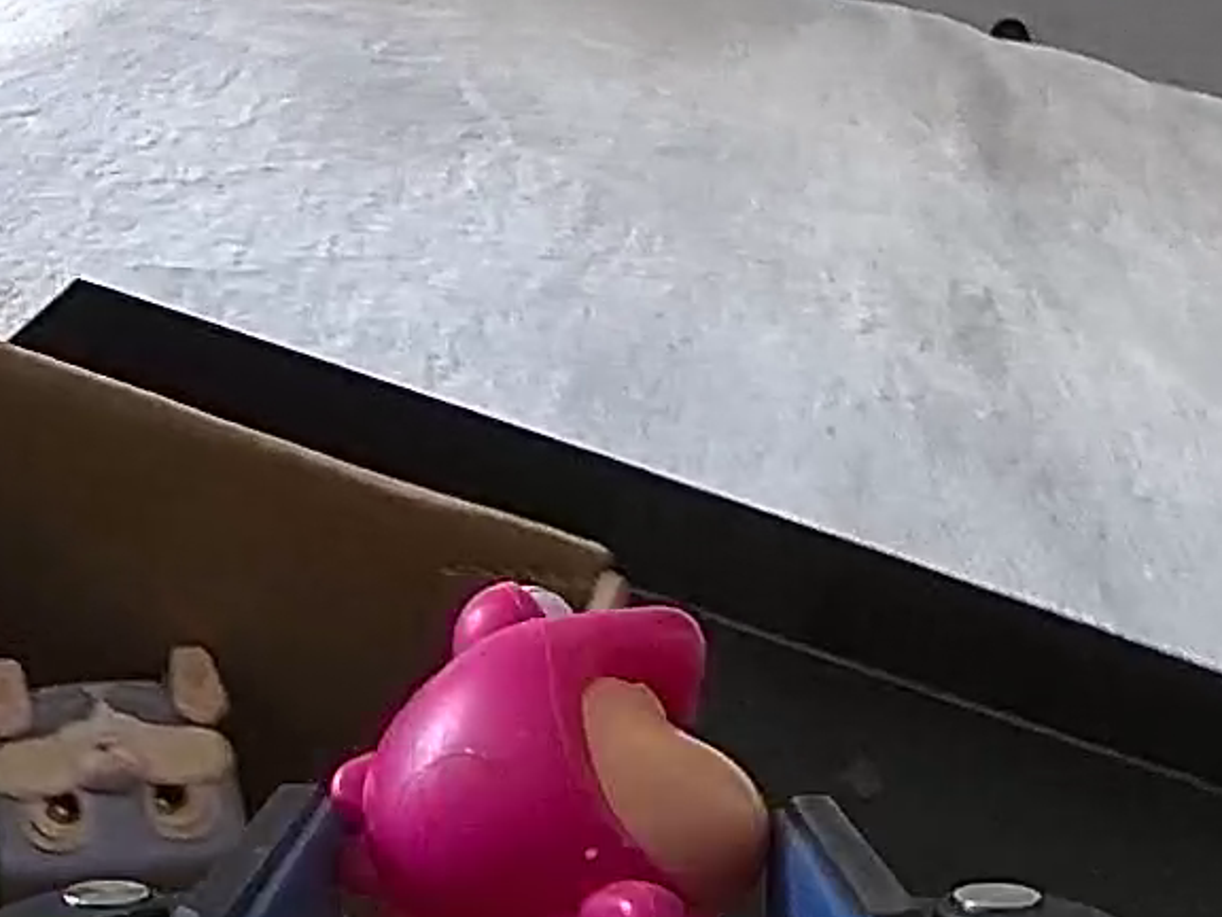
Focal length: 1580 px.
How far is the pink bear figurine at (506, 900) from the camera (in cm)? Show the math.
Actual size ≈ 3.1 cm
Edges: (373, 902), (738, 897)
Size in the image = sqrt((738 - 373)^2 + (902 - 897)^2) = 365 px
Depth = focal length * actual size / size in the image = 1580 * 3.1 / 365 = 13.4 cm
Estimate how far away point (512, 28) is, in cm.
63.4
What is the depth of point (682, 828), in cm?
12.9
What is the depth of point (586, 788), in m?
0.128
